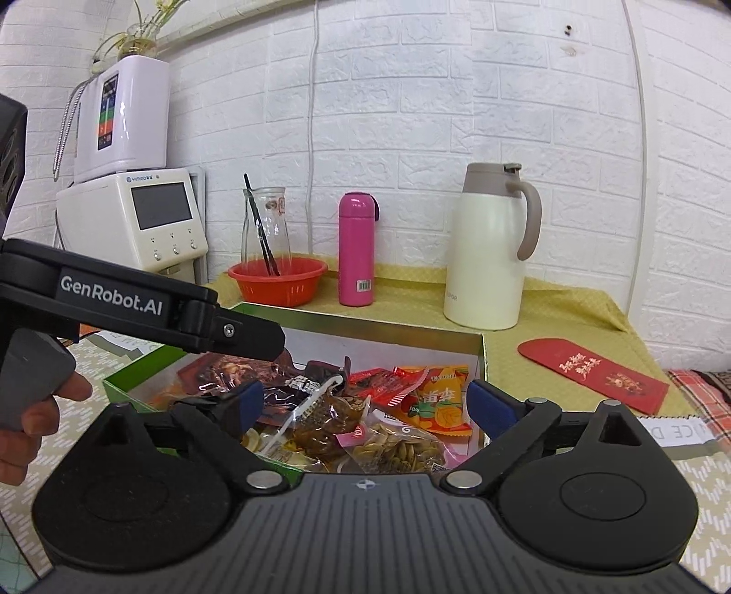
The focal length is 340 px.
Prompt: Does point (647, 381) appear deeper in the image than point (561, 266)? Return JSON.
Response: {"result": false}

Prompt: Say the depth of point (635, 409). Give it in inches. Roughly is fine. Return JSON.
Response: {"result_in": 11}

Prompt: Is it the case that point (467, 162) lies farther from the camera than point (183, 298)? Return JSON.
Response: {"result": true}

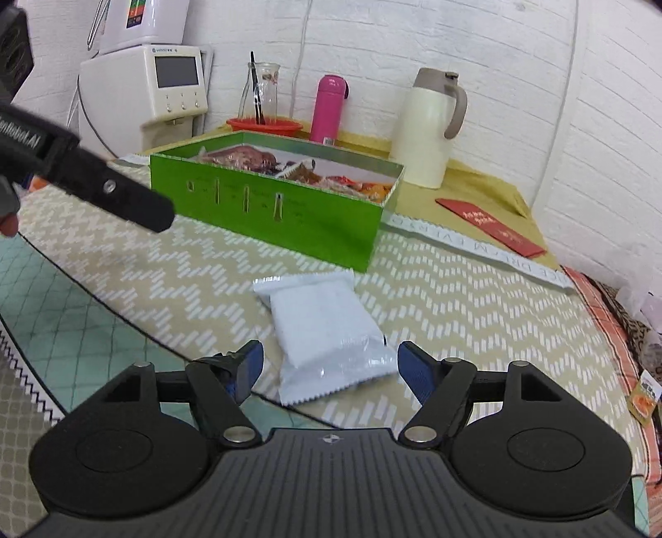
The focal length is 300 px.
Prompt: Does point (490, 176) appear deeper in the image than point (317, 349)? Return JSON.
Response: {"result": true}

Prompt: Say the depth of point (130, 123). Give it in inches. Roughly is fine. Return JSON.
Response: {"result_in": 25}

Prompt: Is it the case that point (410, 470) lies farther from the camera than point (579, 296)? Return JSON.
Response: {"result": false}

